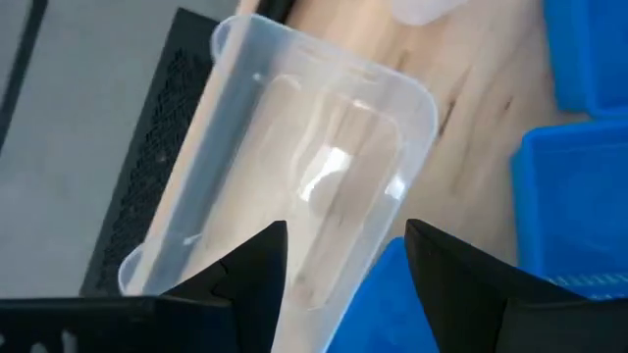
Operator: What distance is the blue basket located at <570, 161> from the robot's fingertips?
Robot: 8.0 inches.
